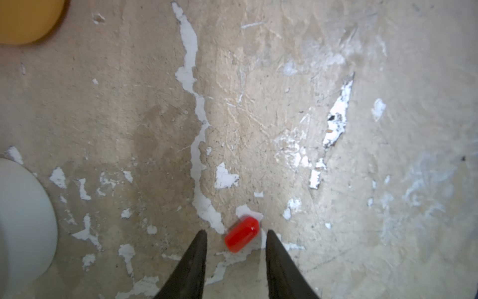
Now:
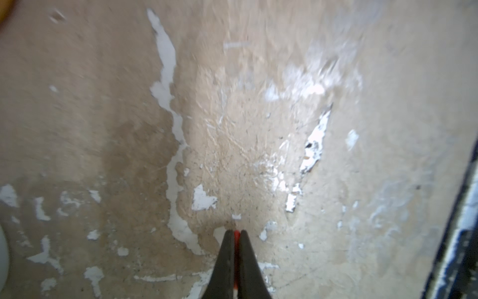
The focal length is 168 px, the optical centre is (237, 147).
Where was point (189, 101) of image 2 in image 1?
[210, 82]
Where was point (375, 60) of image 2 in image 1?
[400, 23]
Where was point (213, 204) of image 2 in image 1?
[235, 182]
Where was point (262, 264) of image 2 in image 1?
[287, 246]
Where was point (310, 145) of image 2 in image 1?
[332, 117]
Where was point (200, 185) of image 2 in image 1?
[222, 163]
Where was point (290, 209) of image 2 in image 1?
[314, 186]
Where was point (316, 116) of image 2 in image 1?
[337, 87]
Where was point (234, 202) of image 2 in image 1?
[255, 179]
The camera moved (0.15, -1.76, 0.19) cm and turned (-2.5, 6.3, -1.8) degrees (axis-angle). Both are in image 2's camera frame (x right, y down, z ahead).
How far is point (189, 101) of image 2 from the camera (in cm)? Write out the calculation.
Same point in image 1: (210, 82)
Lens distortion: small
Corrected for the turn = (210, 82) rotated by (2.5, -6.3, 1.8) degrees = (192, 71)
Shift in y = 71 - 101 = -30 px
Pixels from centre = 71 - 147 = -76 px
Depth = (focal length × move down - pixels from centre × move ahead) / shift = (168 × (-1.76) - (-76) × 0.19) / (-30) = (-295.68 - (-14.44)) / (-30) = -281.24 / (-30) = 9.4 cm
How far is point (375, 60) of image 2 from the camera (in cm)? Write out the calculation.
Same point in image 1: (400, 23)
Lens distortion: small, but non-square pixels can throw off triangulation
Estimated depth ≈ 9.3 cm
